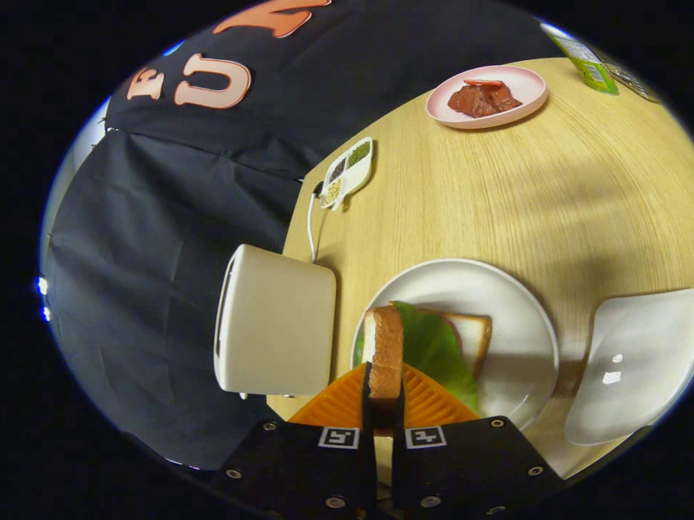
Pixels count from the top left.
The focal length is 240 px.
Question: Range to the toaster at 276,325?
1) 65 millimeters
2) 267 millimeters
3) 539 millimeters
4) 132 millimeters
Answer: 2) 267 millimeters

Question: Depth estimate for the round wooden desk at 564,195, please.
1) 199 millimeters
2) 131 millimeters
Answer: 2) 131 millimeters

Question: Is the small seasoning dish at 347,174 or the spot at 567,362 the nearer one?
1) the small seasoning dish at 347,174
2) the spot at 567,362
Answer: 2) the spot at 567,362

Question: How far away does the spot at 456,164 sit from the point where this was shot?
1) 57 millimeters
2) 119 millimeters
3) 517 millimeters
4) 248 millimeters
Answer: 4) 248 millimeters

Question: Let me know the depth of the spot at 466,213.
1) 105 millimeters
2) 50 millimeters
3) 219 millimeters
4) 459 millimeters
Answer: 3) 219 millimeters

Question: Looking at this photo, what's the depth of the spot at 361,436?
1) 133 millimeters
2) 89 millimeters
3) 197 millimeters
4) 60 millimeters
Answer: 4) 60 millimeters

